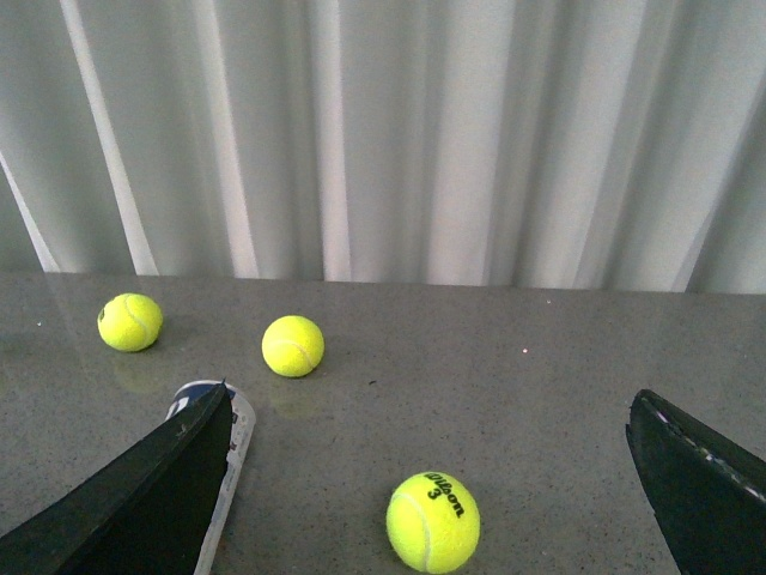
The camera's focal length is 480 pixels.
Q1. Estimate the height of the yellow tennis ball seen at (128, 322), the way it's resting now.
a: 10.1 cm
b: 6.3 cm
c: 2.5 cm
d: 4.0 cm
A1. b: 6.3 cm

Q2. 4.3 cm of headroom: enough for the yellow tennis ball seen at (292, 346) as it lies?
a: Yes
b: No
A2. b: No

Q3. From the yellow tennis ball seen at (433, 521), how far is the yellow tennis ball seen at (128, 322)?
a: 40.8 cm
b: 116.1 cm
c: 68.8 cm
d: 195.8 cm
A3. a: 40.8 cm

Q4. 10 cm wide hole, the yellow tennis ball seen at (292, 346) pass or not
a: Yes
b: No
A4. a: Yes

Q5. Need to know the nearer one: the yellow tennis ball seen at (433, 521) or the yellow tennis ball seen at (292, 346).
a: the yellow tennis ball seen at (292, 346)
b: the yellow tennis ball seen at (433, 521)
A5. b: the yellow tennis ball seen at (433, 521)

